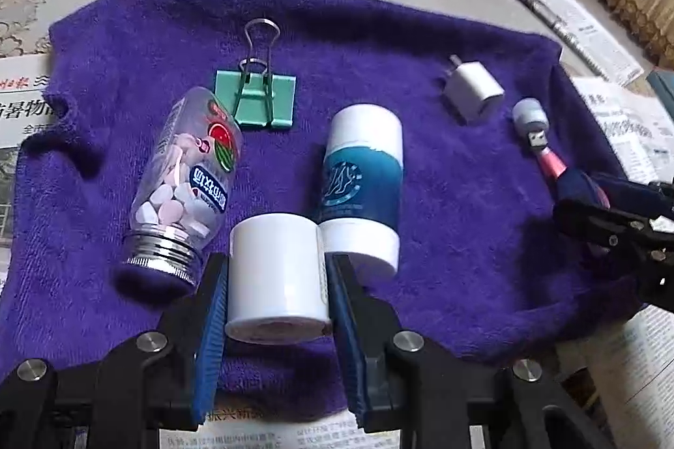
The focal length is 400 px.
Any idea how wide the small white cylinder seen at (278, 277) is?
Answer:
Approximately 2.6 centimetres.
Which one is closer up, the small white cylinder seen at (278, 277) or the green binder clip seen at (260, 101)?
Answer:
The small white cylinder is closer.
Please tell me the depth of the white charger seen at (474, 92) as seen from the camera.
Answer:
Approximately 21.7 centimetres.
